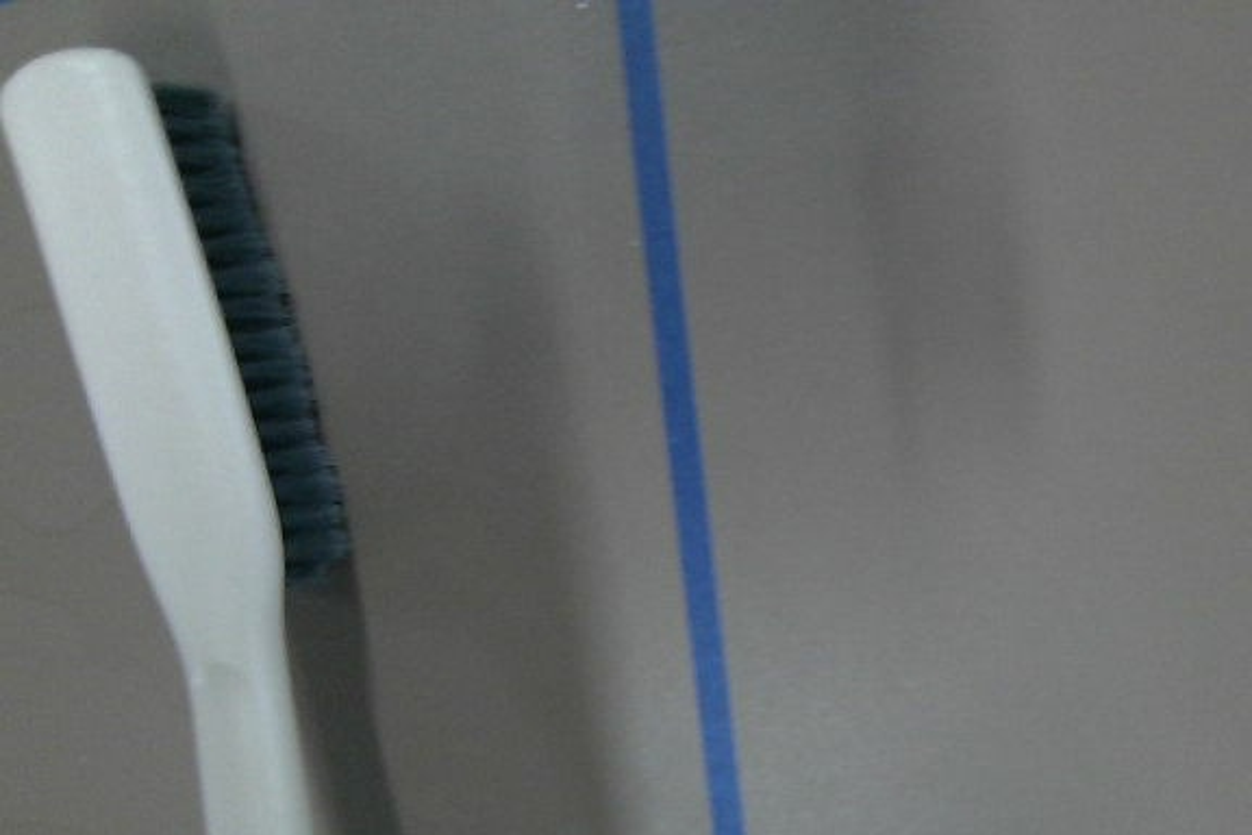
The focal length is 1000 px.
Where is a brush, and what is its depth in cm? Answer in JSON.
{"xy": [166, 281], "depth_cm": 25.3}
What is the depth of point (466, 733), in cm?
31.7
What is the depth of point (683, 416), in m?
0.30
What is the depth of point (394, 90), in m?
0.29
